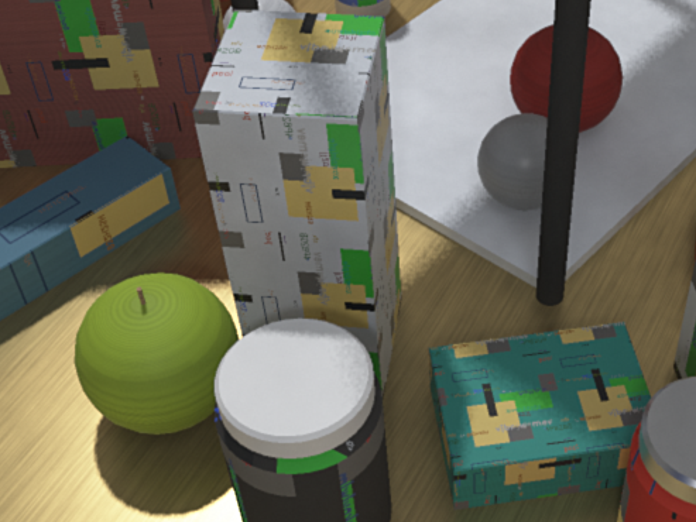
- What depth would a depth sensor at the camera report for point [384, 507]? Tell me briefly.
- About 54.4 cm from the camera.
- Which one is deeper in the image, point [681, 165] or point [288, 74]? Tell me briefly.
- Probably point [681, 165].
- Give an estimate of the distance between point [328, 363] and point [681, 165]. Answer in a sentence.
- It's about 33.6 cm.
